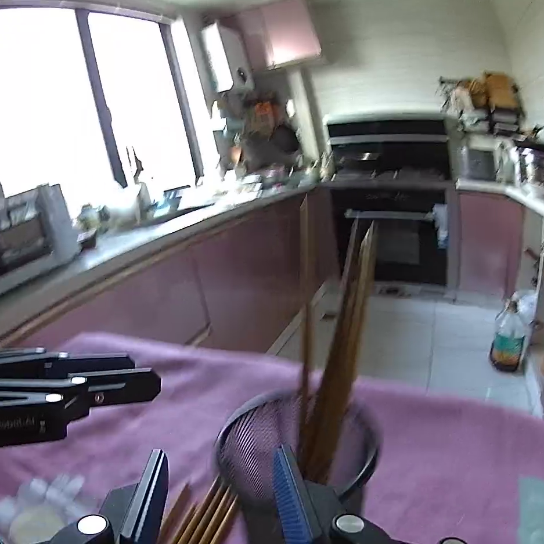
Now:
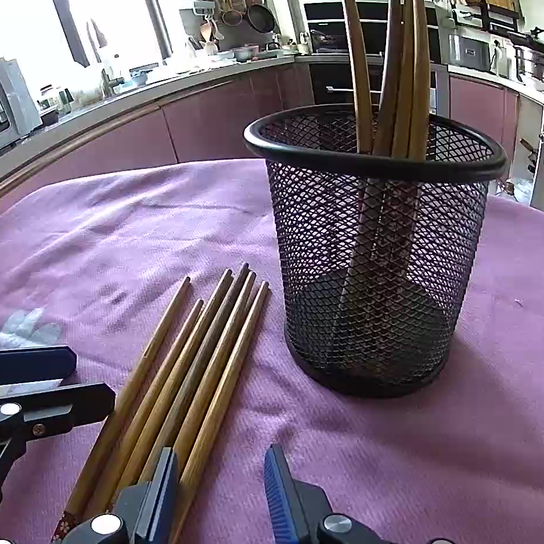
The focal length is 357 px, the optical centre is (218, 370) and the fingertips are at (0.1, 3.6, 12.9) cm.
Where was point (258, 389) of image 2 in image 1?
out of view
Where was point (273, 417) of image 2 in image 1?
out of view
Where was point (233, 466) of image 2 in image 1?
out of view
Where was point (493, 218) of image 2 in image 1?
[434, 420]
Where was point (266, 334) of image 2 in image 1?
[232, 536]
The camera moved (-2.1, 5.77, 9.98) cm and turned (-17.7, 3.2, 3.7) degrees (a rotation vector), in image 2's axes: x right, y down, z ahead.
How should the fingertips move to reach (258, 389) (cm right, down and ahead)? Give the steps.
Match in image 1: out of view, so can't triangulate
Depth ≈ 15.0 cm
Right of the camera = (x - centre x) × depth / focal length = (258 - 218) × 15.0 / 357 = 1.7 cm
Down from the camera = (y - centre y) × depth / focal length = (389 - 370) × 15.0 / 357 = 0.8 cm
From the fingertips = (right, down, depth) - fingertips = (1.7, 0.8, 15.0) - (0.1, 3.6, 12.9) = (1.6, -2.8, 2.1) cm
Between the fingers? no
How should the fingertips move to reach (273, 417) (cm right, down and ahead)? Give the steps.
Match in image 1: out of view, so can't triangulate
Depth ≈ 14.0 cm
Right of the camera = (x - centre x) × depth / focal length = (273 - 218) × 14.0 / 357 = 2.2 cm
Down from the camera = (y - centre y) × depth / focal length = (417 - 370) × 14.0 / 357 = 1.8 cm
From the fingertips = (right, down, depth) - fingertips = (2.2, 1.8, 14.0) - (0.1, 3.6, 12.9) = (2.1, -1.8, 1.1) cm
Between the fingers? no
